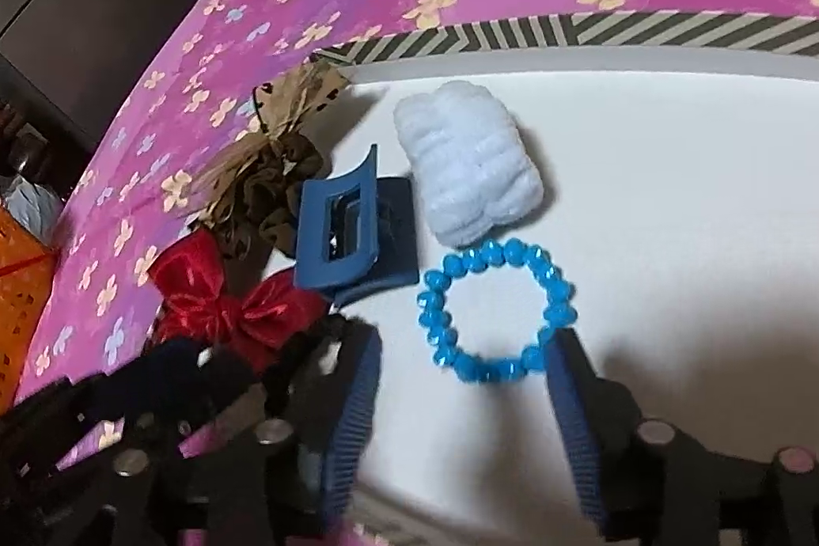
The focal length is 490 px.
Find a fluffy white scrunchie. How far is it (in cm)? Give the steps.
Position in the image: (477, 178)
Edge pixels: (415, 179), (520, 140)
Apparent span = sqrt((520 - 415)**2 + (179 - 140)**2) = 112 px
Actual span ~ 4.7 cm
Depth = focal length * actual span / apparent span = 490 * 4.7 / 112 = 20.6 cm
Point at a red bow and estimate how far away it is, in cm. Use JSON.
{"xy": [257, 321], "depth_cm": 21.6}
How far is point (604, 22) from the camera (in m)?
0.21
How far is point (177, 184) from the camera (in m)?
0.38
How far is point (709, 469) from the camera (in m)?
0.07
